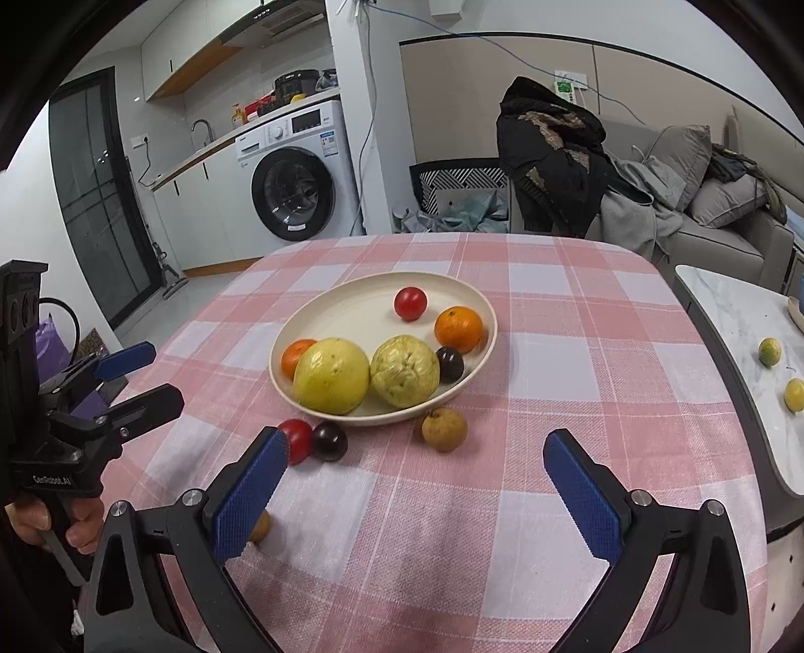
Q1. Which way must the white washing machine at x=294, y=161 move to reach the small brownish-yellow fruit at x=445, y=429, left or right?
A1. right

Q2. Is the small brownish-yellow fruit at x=445, y=429 too wide for the robot's fingers, which open to 50mm?
A2. no

Q3. For the red tomato at x=411, y=300 to reach the white washing machine at x=294, y=161, which depth direction relative to the camera is needed: farther or closer?
A3. farther

Q4. Toward the white washing machine at x=294, y=161: does the plate at x=356, y=311 go closer to the camera or farther from the camera?
A4. farther

Q5. From the camera's viewpoint, does the small brownish-yellow fruit at x=445, y=429 sit closer or farther than the red tomato at x=411, y=300?
A5. closer

Q6. With the gripper camera view in mind, would the red tomato at x=411, y=300 be narrower than 20mm?
A6. no

Q7. Which way does the small brownish-yellow fruit at x=445, y=429 have to go in the picture to reach the plate at x=356, y=311? Up or down?
A7. up

Q8. Toward the small brownish-yellow fruit at x=445, y=429, does the white washing machine at x=294, y=161 need to move up or down in the image?
A8. down

